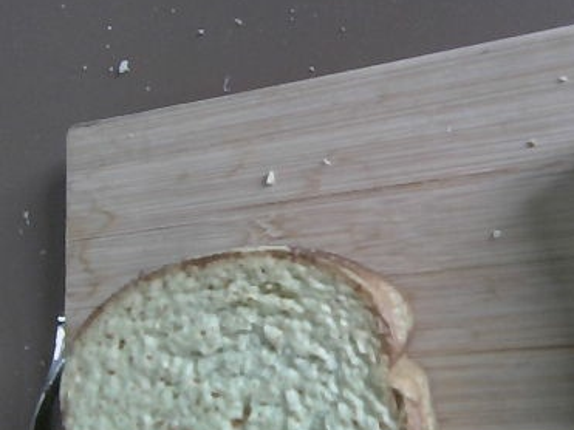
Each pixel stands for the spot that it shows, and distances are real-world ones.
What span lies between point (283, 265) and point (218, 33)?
10.4 cm

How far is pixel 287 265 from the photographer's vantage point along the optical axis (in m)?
0.19

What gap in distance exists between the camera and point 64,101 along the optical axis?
0.28 meters

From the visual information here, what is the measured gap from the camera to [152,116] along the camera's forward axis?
0.790 ft

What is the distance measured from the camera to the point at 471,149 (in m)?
0.20

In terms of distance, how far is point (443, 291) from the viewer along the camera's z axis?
194 mm

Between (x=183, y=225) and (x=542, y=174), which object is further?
(x=183, y=225)

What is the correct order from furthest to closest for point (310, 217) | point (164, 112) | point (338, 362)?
1. point (164, 112)
2. point (310, 217)
3. point (338, 362)

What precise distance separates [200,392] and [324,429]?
0.120ft

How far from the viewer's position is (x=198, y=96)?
0.840 ft

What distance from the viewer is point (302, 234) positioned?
0.21 metres

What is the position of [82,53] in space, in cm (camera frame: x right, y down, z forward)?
(-7.7, -6.1, 28.0)

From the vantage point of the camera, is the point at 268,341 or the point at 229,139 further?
the point at 229,139

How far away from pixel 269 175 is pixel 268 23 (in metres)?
0.06

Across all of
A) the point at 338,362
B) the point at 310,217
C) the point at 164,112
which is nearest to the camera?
the point at 338,362

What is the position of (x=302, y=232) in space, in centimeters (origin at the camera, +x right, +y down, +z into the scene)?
(0.5, 0.5, 21.3)

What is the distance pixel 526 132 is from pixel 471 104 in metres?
0.02

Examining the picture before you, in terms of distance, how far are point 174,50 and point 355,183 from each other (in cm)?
9.6

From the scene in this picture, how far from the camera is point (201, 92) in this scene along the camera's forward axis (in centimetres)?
25.6

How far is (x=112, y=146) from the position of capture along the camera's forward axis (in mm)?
245

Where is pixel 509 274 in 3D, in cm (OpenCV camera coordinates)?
(6.0, 1.6, 18.7)

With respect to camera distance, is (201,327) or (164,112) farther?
(164,112)

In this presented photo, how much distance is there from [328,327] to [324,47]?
3.99 inches
